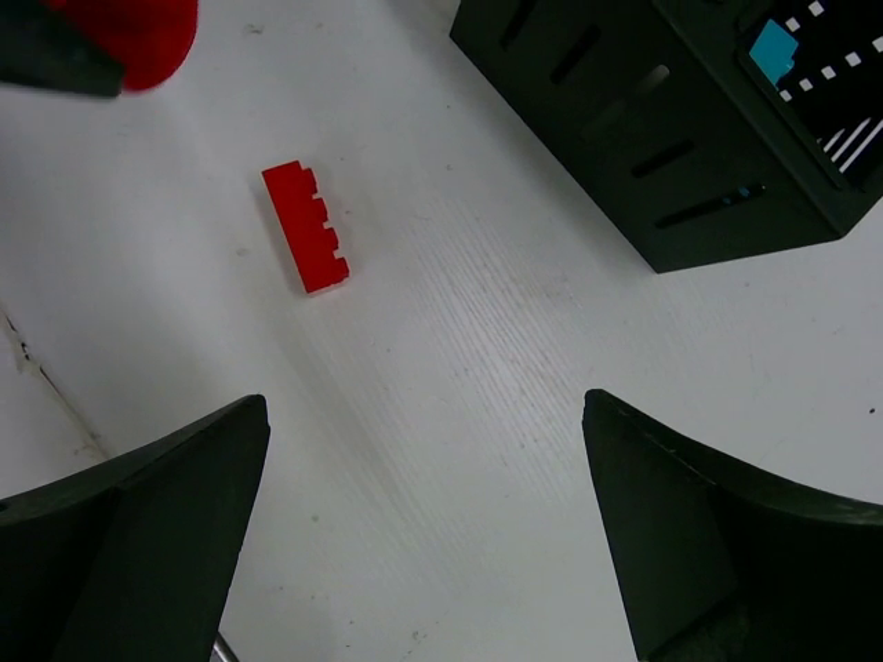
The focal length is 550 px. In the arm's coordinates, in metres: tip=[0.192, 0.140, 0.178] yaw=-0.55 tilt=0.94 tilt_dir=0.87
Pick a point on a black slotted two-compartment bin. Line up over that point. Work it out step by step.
Black slotted two-compartment bin: at (719, 157)
Where the gripper would land: (379, 383)
Offset right in the image ≈ 0.132 m
Offset up in the image ≈ 0.095 m
Image right, in the arm's axes = (cos(yaw), sin(yaw)) = (cos(-0.55), sin(-0.55)) = (0.853, -0.523)
Image up, in the arm's axes = (-sin(yaw), cos(yaw)) = (0.523, 0.853)
Move = offset right × image right + offset up × image up = 0.132 × (0.853, -0.523) + 0.095 × (0.523, 0.853) = (0.162, 0.012) m
Goal = tip + move = (0.192, 0.140) + (0.162, 0.012) = (0.354, 0.152) m
Distance to move = √(0.162² + 0.012²) = 0.162 m
Lined up before moving (within 0.02 m)? 0.162 ≥ 0.02, so no
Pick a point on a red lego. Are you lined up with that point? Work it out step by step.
Red lego: at (301, 213)
Where the gripper would land: (379, 383)
Offset right in the image ≈ -0.041 m
Offset up in the image ≈ 0.085 m
Image right, in the arm's axes = (cos(yaw), sin(yaw)) = (cos(-0.55), sin(-0.55)) = (0.853, -0.523)
Image up, in the arm's axes = (-sin(yaw), cos(yaw)) = (0.523, 0.853)
Move = offset right × image right + offset up × image up = -0.041 × (0.853, -0.523) + 0.085 × (0.523, 0.853) = (0.009, 0.094) m
Goal = tip + move = (0.192, 0.140) + (0.009, 0.094) = (0.201, 0.234) m
Distance to move = √(0.009² + 0.094²) = 0.094 m
Lined up (within 0.02 m)? 0.094 ≥ 0.02, so no
